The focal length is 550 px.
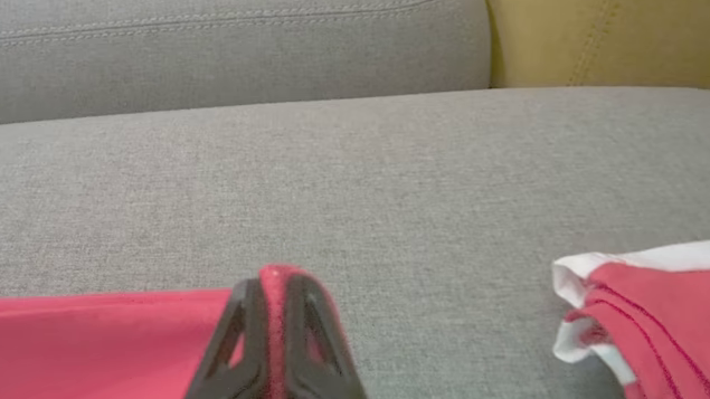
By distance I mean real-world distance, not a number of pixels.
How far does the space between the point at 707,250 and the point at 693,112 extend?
0.477 feet

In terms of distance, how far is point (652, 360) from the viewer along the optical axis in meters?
0.153

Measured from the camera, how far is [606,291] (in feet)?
0.578

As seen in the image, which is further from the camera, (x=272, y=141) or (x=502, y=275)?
(x=272, y=141)

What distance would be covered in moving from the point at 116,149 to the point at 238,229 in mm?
92

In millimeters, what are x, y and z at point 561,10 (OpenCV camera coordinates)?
(142, -131, 424)

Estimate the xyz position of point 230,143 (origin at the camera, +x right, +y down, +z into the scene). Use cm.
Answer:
(-6.1, -2.8, 26.9)

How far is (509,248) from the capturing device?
0.736 feet

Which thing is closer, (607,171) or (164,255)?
(164,255)

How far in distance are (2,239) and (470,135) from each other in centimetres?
21.8

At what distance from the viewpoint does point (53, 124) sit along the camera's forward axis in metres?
0.290

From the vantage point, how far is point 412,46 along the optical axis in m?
0.446

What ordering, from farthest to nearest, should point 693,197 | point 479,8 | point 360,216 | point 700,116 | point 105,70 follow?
point 479,8 > point 105,70 > point 700,116 > point 693,197 > point 360,216

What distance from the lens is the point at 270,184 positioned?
0.244 m

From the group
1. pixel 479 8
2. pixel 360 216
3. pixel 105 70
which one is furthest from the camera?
pixel 479 8

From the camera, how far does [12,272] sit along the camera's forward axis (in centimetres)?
19.6

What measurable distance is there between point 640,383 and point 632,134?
0.577ft

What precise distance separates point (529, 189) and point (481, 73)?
0.835 ft

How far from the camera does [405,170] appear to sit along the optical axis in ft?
0.847

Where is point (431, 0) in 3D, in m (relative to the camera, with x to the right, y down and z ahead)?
(0.055, -0.151, 0.447)

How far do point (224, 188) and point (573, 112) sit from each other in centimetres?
18.7

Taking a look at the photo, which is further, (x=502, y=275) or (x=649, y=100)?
(x=649, y=100)

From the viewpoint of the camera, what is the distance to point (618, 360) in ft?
0.520
